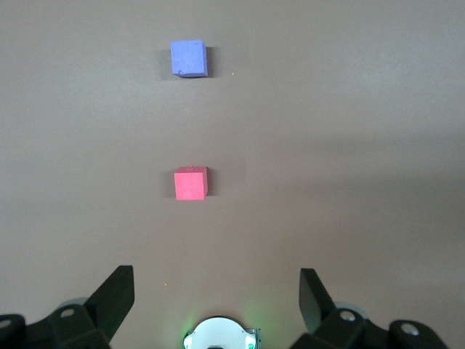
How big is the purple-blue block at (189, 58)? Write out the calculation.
Real size ≈ 6.7 cm
Opposite edges: (171, 60), (207, 57)
Size in pixels = √((207 - 171)² + (60 - 57)²) = 36 px
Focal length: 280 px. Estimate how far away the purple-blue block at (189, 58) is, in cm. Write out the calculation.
Distance from the camera = focal length × real size / size in pixels = 280 × 6.7 / 36 = 52.1 cm
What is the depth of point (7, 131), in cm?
62.8
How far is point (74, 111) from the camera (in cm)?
61.4
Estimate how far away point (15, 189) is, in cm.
66.0
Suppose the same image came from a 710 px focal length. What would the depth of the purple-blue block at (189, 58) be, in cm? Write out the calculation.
Distance from the camera = focal length × real size / size in pixels = 710 × 6.7 / 36 = 132.1 cm
